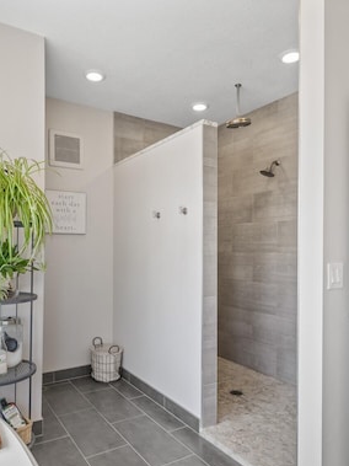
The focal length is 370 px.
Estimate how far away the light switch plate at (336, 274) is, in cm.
177.5
